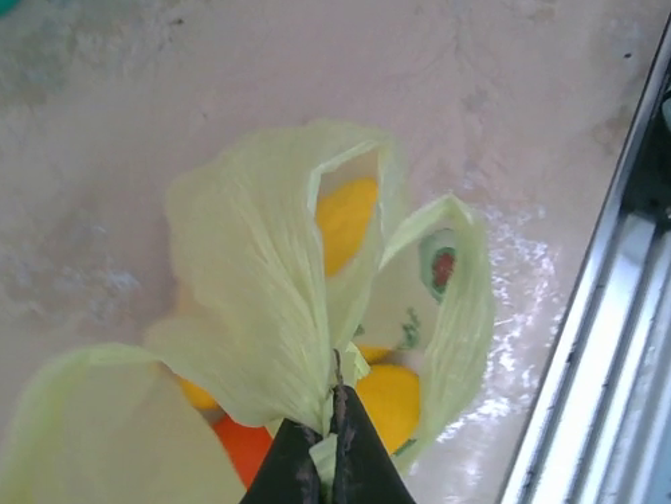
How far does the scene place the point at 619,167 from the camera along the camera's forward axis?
419mm

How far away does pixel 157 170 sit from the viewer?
0.395 meters

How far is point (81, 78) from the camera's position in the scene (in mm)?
407

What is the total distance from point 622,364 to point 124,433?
1.158 ft

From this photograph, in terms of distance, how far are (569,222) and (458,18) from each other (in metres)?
0.193

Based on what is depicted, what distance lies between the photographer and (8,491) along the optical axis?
0.343 metres

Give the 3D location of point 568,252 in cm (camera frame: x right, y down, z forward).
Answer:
(17.7, 0.0, 40.2)

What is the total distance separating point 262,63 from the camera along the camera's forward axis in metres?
0.419

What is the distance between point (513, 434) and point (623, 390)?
0.088 meters

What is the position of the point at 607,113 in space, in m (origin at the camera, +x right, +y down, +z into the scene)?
(0.222, -0.113, 0.428)

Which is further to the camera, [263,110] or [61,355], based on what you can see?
[263,110]

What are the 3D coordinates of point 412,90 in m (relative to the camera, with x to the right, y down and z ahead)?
(0.062, -0.131, 0.422)

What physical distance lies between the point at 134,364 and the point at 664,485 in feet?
1.233

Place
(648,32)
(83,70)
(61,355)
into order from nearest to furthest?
1. (61,355)
2. (83,70)
3. (648,32)

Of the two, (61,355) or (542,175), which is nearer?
(61,355)

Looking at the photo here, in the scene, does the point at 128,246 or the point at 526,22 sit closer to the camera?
the point at 128,246

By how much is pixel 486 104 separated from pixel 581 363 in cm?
21.1

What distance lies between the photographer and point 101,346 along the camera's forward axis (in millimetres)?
366

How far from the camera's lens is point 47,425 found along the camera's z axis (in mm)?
351

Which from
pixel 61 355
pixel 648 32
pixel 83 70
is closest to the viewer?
pixel 61 355

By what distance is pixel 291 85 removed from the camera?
1.366ft

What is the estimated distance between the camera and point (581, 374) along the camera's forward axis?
1.261 feet

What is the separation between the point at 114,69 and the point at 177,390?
0.258 meters
